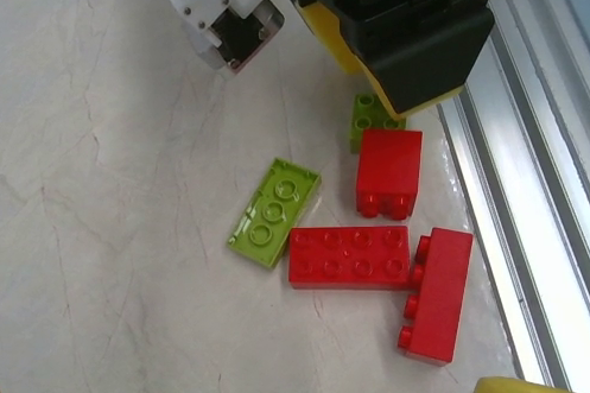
Q1. Taking the green plate near [273, 211] as the fixed target, in which direction, right or left, must the small green brick near [370, 120] travel within the frame?
A1. left

Q2. Answer down or up: on screen, which way is the long red brick near [349, 257] from the square red brick near [389, 172]?
A2. down

Q3. Hey, can you tell me if the square red brick near [389, 172] is narrower than 1.7 cm? (Y/N)
A3. N

Q4. Direction check: does moving the square red brick near [389, 172] to the green plate near [273, 211] mean going left or right in the image?
A4. left

Q5. Tell me whether the small green brick near [370, 120] needs to go down or up in the image to reach the green plate near [273, 211].
A5. down

